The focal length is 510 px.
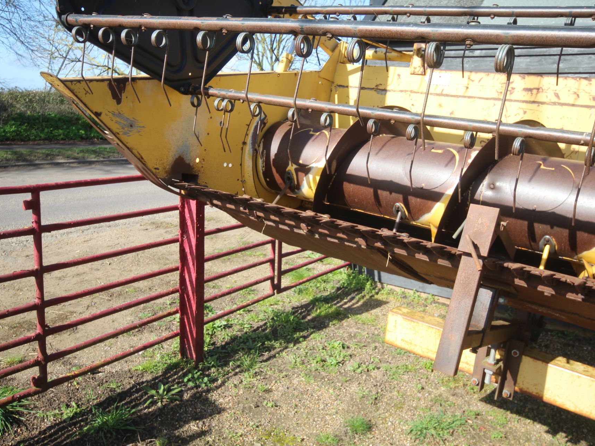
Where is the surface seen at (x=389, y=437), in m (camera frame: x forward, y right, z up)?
(3.16, 0.56, -1.32)

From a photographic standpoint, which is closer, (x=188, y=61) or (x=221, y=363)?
(x=188, y=61)

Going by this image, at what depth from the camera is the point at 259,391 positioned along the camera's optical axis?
361 cm

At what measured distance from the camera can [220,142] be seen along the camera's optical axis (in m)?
3.00

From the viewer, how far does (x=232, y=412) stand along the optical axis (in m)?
3.35

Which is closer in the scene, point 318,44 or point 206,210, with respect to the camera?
point 318,44

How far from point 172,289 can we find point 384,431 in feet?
5.85

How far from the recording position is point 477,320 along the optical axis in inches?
84.5

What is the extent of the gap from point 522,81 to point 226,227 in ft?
8.00

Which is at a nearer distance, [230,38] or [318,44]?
[230,38]

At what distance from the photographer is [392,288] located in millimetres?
5534

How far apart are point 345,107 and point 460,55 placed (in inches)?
86.6

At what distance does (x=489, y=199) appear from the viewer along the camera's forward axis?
91.1 inches

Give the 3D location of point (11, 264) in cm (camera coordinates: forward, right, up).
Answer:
(589, -329, -48)

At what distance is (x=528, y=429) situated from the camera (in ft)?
10.8

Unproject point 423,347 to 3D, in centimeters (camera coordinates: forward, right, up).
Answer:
(268, 66, -65)

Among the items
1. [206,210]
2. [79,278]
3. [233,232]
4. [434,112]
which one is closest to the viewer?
[434,112]

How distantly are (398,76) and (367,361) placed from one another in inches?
85.8

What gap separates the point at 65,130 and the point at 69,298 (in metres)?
16.7

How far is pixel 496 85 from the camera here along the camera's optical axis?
9.86ft

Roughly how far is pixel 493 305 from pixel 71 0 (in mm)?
2269

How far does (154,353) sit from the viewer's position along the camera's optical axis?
397cm

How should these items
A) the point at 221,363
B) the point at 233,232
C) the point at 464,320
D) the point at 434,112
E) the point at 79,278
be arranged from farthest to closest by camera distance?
the point at 233,232 → the point at 79,278 → the point at 221,363 → the point at 434,112 → the point at 464,320
